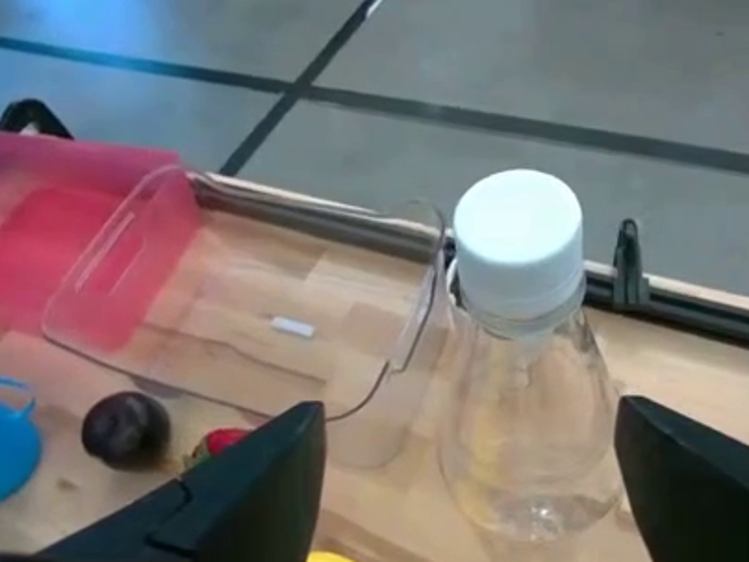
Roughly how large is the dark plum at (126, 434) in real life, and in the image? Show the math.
True span ≈ 5.5 cm
Edges: (126, 392), (126, 470)
Span in the image = 470 − 392 = 78 px
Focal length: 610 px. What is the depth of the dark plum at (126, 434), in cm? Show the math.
Depth = focal length × true span / span in the image = 610 × 5.5 / 78 = 43.0 cm
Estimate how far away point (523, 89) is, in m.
1.963
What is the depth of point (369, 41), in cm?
227.4
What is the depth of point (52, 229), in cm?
61.9
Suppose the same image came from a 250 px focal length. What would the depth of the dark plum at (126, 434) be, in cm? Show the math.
Depth = focal length × true span / span in the image = 250 × 5.5 / 78 = 17.6 cm
